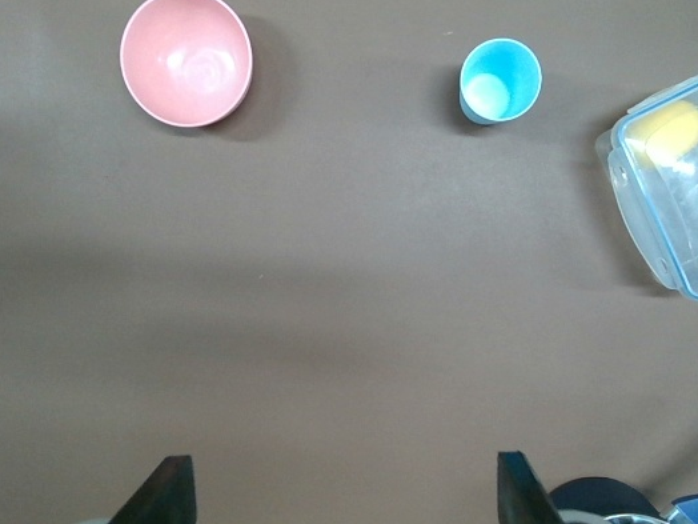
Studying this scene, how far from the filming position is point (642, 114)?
0.483 m

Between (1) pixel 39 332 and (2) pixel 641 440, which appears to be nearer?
(2) pixel 641 440

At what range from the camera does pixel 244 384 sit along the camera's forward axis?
0.616 m

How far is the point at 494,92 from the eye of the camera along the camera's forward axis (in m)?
0.554

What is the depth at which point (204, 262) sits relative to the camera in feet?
1.988

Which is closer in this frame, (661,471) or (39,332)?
(661,471)

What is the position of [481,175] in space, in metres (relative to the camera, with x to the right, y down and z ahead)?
(0.148, -0.097, 0.569)

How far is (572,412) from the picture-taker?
1.919 feet

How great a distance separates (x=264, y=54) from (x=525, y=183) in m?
0.323

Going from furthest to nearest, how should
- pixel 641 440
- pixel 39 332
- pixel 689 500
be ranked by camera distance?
1. pixel 39 332
2. pixel 641 440
3. pixel 689 500

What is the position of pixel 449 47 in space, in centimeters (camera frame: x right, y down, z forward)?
(11.0, -23.4, 55.9)

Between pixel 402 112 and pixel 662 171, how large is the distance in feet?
0.895

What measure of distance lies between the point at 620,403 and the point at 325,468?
0.357m

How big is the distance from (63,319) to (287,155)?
13.02 inches

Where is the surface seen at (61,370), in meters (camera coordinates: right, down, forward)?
(-0.344, 0.130, 0.635)

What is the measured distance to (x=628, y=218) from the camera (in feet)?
1.668

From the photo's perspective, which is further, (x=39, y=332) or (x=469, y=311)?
(x=39, y=332)

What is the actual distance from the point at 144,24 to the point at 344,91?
0.213m

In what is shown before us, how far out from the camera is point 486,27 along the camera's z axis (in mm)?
553

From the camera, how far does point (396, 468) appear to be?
61.0 centimetres

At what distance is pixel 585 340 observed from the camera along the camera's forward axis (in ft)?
1.889

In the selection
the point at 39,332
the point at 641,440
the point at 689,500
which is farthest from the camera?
the point at 39,332

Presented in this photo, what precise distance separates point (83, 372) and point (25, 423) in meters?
0.100
